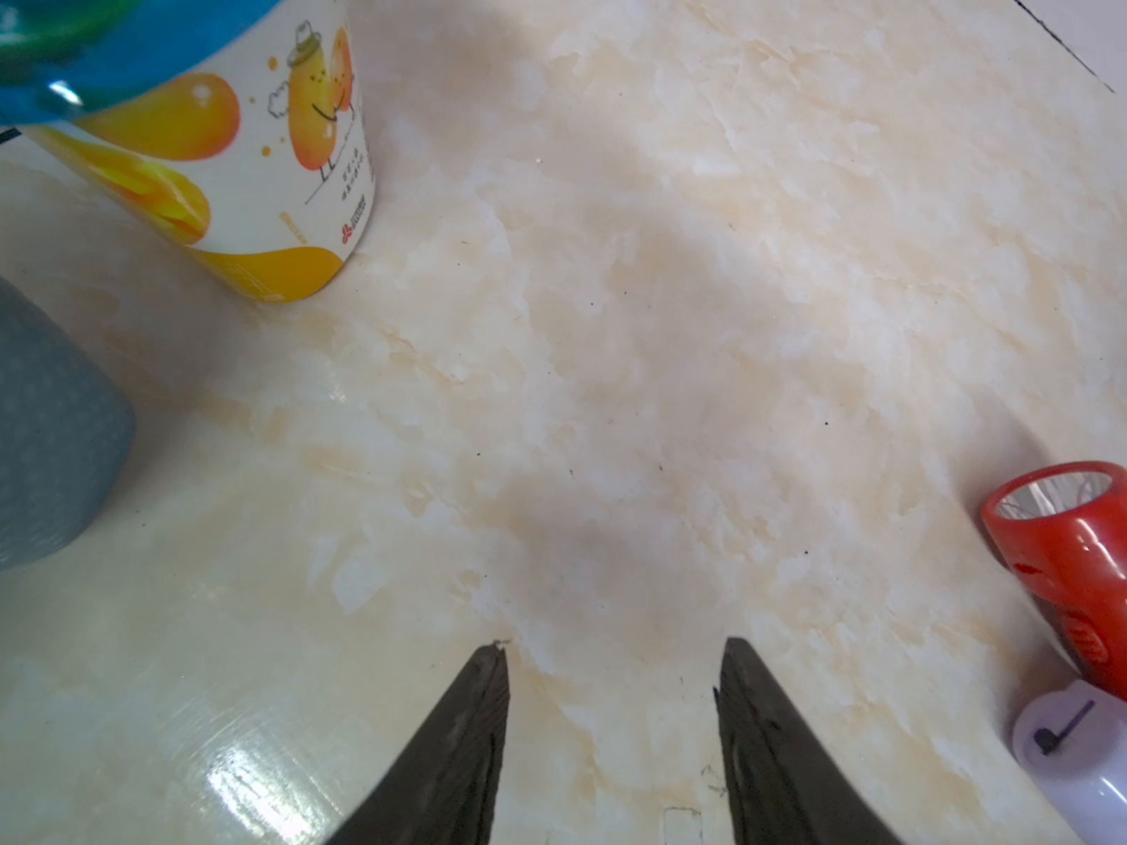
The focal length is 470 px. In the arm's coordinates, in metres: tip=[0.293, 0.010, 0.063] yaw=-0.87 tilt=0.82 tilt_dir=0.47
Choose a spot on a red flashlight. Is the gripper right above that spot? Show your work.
Red flashlight: at (1073, 520)
Where the gripper would land: (563, 642)
Error right in the picture ≈ 0.164 m
Error up in the picture ≈ 0.033 m
Picture right, in the arm's axes = (cos(yaw), sin(yaw)) = (cos(-0.87), sin(-0.87)) = (0.645, -0.764)
Picture up, in the arm's axes = (-sin(yaw), cos(yaw)) = (0.764, 0.645)
Move = error right * picture right + error up * picture up = 0.164 * (0.645, -0.764) + 0.033 * (0.764, 0.645) = (0.131, -0.104) m
New position = tip + move = (0.293, 0.010) + (0.131, -0.104) = (0.424, -0.094) m
Length of the move = sqrt(0.131^2 + (-0.104)^2) = 0.167 m
Lined up (within 0.02 m)? 0.167 >= 0.02, so no
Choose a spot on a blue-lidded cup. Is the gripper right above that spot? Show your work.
Blue-lidded cup: at (44, 385)
Where the gripper would land: (563, 642)
Error right in the picture ≈ -0.114 m
Error up in the picture ≈ 0.053 m
Picture right, in the arm's axes = (cos(yaw), sin(yaw)) = (cos(-0.87), sin(-0.87)) = (0.645, -0.764)
Picture up, in the arm's axes = (-sin(yaw), cos(yaw)) = (0.764, 0.645)
Move = error right * picture right + error up * picture up = -0.114 * (0.645, -0.764) + 0.053 * (0.764, 0.645) = (-0.033, 0.121) m
New position = tip + move = (0.293, 0.010) + (-0.033, 0.121) = (0.260, 0.131) m
Length of the move = sqrt((-0.033)^2 + 0.121^2) = 0.125 m
Lined up (within 0.02 m)? 0.125 >= 0.02, so no
